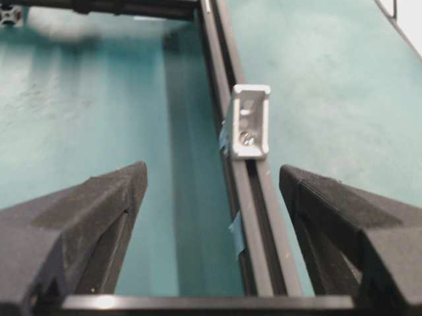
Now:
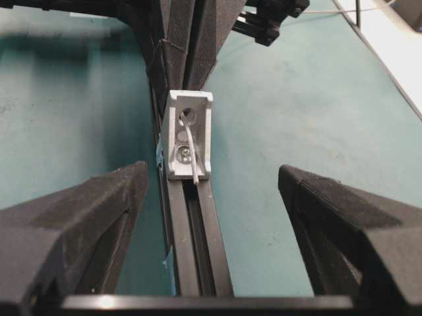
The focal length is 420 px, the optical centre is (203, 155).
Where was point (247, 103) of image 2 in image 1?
[292, 94]
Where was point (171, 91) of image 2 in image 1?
[235, 86]
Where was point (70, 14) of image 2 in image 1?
[134, 18]
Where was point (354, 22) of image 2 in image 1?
[391, 14]
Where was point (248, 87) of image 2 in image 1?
[293, 79]
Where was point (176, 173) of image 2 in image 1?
[239, 154]
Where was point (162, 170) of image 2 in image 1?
[227, 152]
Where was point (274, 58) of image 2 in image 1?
[316, 51]
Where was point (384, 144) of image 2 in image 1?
[418, 129]
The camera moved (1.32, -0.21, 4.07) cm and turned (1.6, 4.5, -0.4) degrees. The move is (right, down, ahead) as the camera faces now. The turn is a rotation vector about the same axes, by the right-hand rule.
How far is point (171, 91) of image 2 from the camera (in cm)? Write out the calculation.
Match in image 1: (235, 86)
Lens distortion: small
With the camera's turn undone = (235, 86) rotated by (-1.6, -4.5, 0.4) degrees = (202, 98)
Parallax in x = 202 - 171 = 31 px
Pixels from centre = 202 - 203 = -1 px
Depth = (focal length * move right - pixels from centre * move ahead) / parallax = (420 * 1.32 - (-1) * 4.07) / 31 = (554.4 - (-4.07)) / 31 = 558.47 / 31 = 18.0 cm
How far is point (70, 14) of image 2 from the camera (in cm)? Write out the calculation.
Match in image 1: (134, 18)
Lens distortion: small
With the camera's turn undone = (134, 18) rotated by (-1.6, -4.5, 0.4) degrees = (101, 28)
Parallax in x = 101 - 70 = 31 px
Pixels from centre = 101 - 203 = -102 px
Depth = (focal length * move right - pixels from centre * move ahead) / parallax = (420 * 1.32 - (-102) * 4.07) / 31 = (554.4 - (-415.14)) / 31 = 969.54 / 31 = 31.3 cm
